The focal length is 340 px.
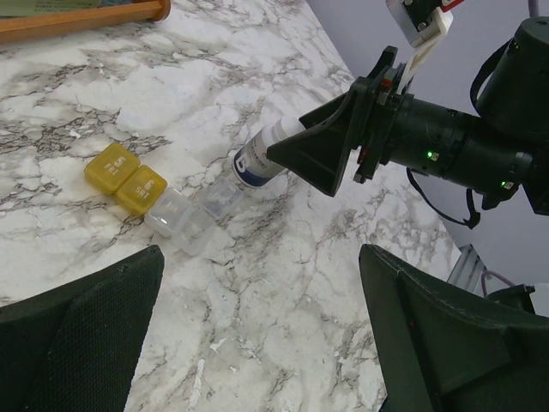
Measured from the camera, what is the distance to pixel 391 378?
0.367 feet

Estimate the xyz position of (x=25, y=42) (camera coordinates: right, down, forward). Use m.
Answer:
(-0.226, -0.150, 0.298)

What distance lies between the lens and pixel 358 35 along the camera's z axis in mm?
781

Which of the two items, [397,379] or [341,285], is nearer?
[397,379]

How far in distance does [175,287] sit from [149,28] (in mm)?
319

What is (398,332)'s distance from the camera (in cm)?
10.5

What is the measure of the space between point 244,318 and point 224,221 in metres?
0.101

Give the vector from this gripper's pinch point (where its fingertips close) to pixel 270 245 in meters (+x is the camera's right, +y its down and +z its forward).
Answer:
(-0.001, 0.021, 0.235)

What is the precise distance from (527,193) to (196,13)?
1.549 feet

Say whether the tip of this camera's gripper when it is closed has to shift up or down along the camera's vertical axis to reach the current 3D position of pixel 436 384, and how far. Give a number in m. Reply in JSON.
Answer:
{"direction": "down", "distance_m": 0.024}

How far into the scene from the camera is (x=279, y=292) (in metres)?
0.364

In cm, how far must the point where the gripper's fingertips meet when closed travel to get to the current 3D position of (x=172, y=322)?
16.8

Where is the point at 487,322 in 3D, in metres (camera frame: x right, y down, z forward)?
(0.040, 0.022, 0.064)

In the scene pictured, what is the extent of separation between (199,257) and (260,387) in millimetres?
130

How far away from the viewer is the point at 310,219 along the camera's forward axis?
1.483 ft

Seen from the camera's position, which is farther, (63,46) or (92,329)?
(63,46)

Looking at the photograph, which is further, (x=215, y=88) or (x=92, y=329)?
(x=215, y=88)

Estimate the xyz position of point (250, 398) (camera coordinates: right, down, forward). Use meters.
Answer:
(-0.024, 0.165, 0.293)

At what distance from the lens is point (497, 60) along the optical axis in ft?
0.765

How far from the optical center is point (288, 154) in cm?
31.3

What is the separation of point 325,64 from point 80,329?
2.341ft

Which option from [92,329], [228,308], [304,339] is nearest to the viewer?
[92,329]

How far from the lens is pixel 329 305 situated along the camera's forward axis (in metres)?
0.406

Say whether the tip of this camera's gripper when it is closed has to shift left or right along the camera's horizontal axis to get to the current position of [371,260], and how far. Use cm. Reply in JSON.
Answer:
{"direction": "right", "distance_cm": 4.4}

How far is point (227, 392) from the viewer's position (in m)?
0.282

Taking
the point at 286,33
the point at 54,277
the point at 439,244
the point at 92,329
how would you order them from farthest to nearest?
the point at 439,244 > the point at 286,33 > the point at 54,277 > the point at 92,329

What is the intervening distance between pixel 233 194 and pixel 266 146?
68mm
